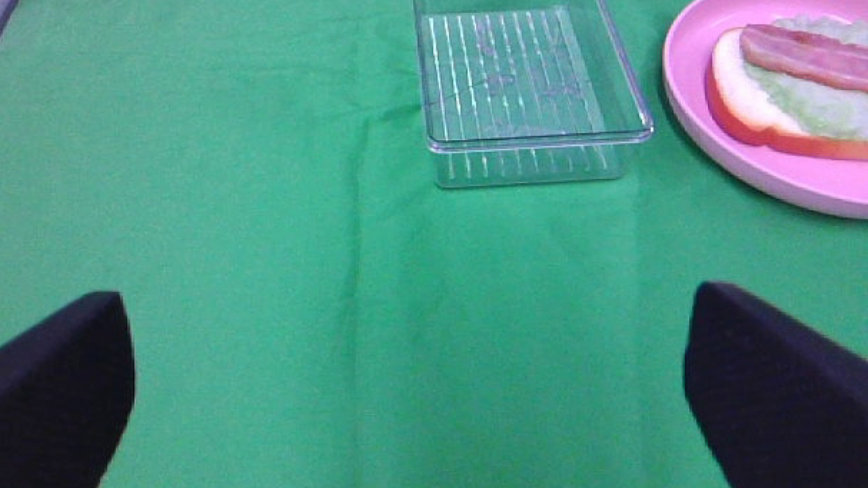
Prompt: Are my fingertips within 90 centimetres of the plate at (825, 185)?
Response: yes

